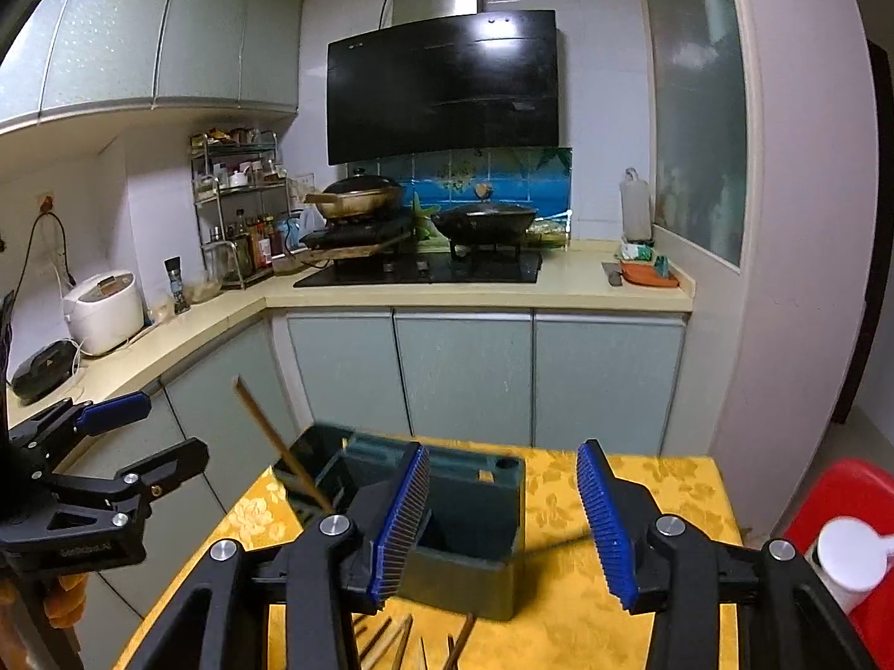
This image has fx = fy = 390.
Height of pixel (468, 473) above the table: 6 inches
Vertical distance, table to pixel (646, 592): 12 inches
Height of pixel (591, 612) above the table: 0 inches
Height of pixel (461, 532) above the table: 4 inches
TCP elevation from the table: 11 inches
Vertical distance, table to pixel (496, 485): 6 inches
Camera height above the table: 15 inches
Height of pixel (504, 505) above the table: 6 inches
